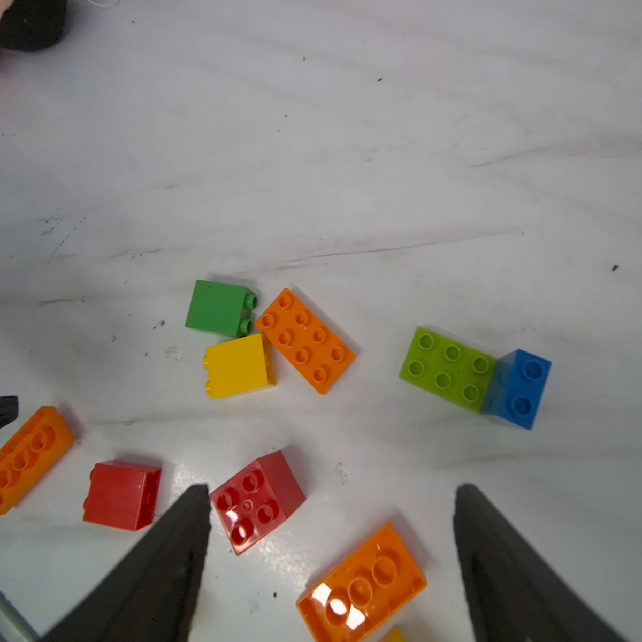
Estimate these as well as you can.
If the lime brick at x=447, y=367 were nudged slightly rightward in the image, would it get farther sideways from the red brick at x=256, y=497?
yes
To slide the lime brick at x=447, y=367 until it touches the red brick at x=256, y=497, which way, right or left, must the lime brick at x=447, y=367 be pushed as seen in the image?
left
